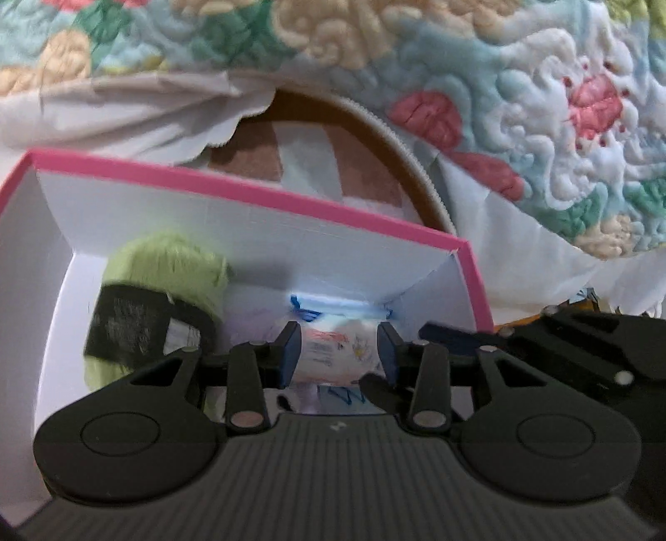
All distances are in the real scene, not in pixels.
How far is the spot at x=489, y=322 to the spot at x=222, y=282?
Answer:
about 16.3 cm
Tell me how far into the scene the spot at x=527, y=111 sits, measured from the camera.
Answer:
about 12.8 cm
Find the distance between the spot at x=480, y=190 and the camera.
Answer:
about 18.7 cm
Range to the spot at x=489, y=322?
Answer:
about 16.5 cm
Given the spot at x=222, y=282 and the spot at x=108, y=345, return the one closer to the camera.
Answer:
the spot at x=108, y=345
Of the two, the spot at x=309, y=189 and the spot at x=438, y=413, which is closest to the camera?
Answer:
the spot at x=438, y=413
